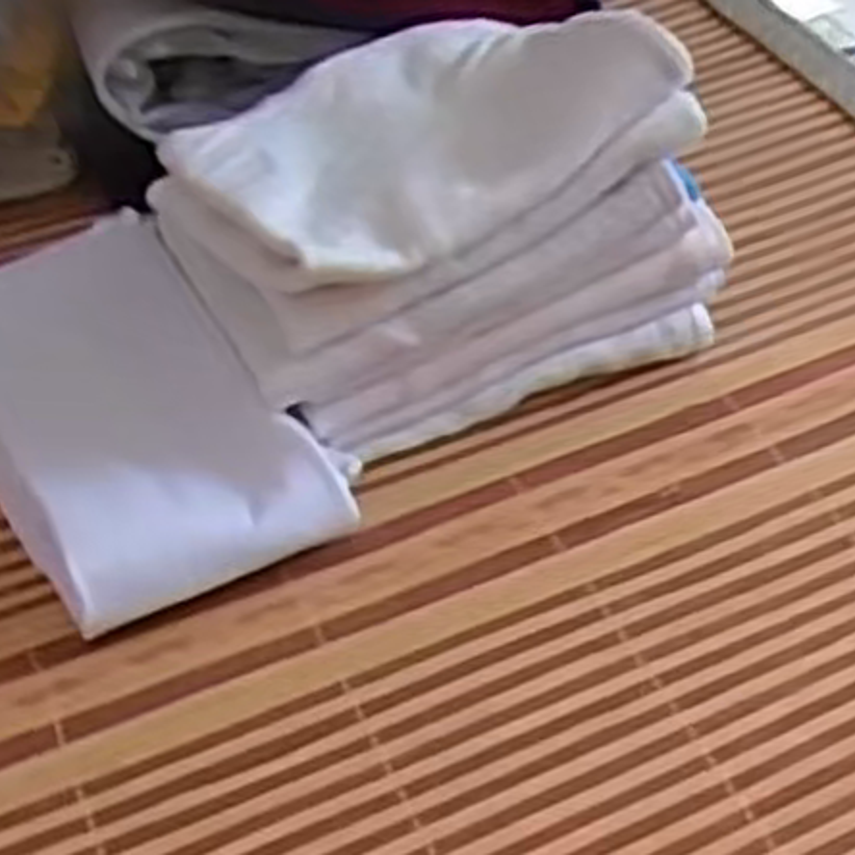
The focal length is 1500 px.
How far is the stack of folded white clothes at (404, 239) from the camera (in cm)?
49.4
